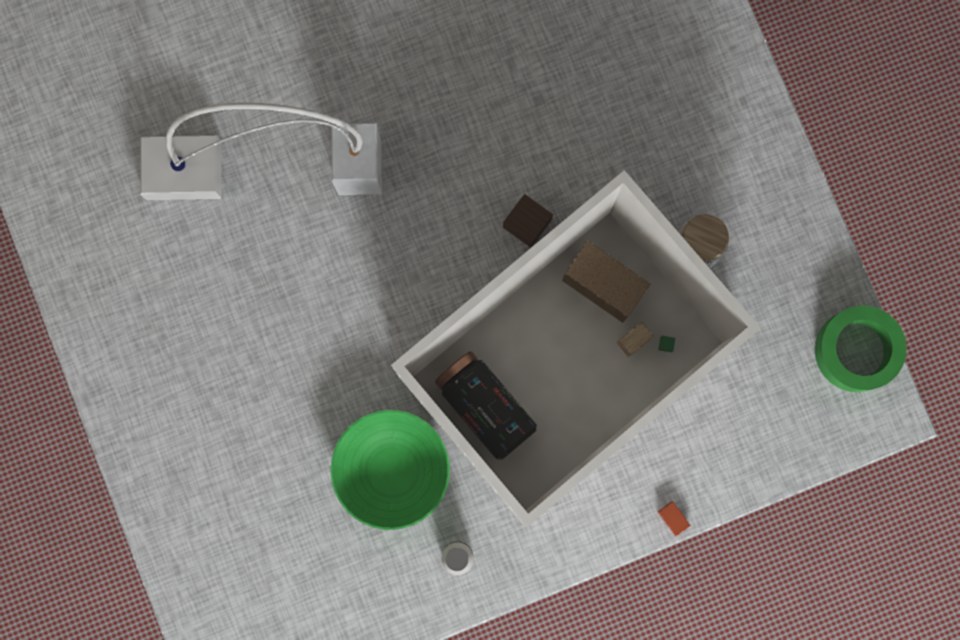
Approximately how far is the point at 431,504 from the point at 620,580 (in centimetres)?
75.6

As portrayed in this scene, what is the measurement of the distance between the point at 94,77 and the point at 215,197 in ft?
0.81

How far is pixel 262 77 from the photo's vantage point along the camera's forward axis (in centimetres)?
226.1

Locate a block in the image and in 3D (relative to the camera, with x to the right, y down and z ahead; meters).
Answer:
(527, 220), at (0.064, -0.135, 2.190)

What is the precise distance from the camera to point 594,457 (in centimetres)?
199.5

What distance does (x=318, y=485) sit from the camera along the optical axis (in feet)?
7.22

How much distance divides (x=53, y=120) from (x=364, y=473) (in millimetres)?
657

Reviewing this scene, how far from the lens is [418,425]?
2.17 m

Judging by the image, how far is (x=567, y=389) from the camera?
7.255ft

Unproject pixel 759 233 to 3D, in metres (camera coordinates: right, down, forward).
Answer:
(0.387, -0.120, 2.237)

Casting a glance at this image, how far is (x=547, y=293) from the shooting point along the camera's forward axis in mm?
2225

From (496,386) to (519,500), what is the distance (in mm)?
166

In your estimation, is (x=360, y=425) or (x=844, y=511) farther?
(x=844, y=511)

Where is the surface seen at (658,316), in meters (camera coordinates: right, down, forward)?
(0.245, -0.005, 2.222)

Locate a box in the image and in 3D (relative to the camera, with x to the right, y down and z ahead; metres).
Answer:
(605, 281), at (0.167, -0.051, 2.151)

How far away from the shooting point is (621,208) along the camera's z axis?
2.15m

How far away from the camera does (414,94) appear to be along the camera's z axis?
88.91 inches
